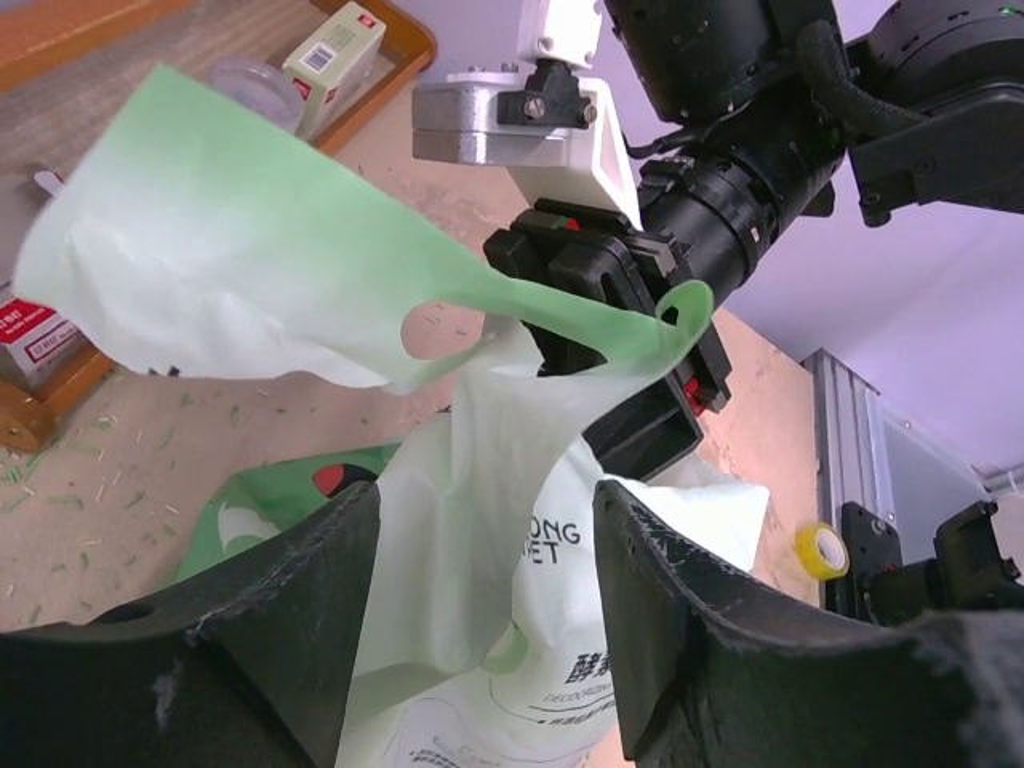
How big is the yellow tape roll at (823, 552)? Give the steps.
Physical size ≈ 4.5 cm
Edge pixels: (813, 525), (830, 578)
Size in pixels = √((830 - 813)² + (578 - 525)²) = 56 px
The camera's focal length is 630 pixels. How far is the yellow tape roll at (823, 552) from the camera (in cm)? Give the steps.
Distance = focal length · physical size / size in pixels = 630 · 4.5 / 56 = 50.6 cm
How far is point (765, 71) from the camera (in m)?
0.22
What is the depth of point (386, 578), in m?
0.16
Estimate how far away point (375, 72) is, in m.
0.55
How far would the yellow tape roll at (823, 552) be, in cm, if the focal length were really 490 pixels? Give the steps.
Distance = focal length · physical size / size in pixels = 490 · 4.5 / 56 = 39.4 cm
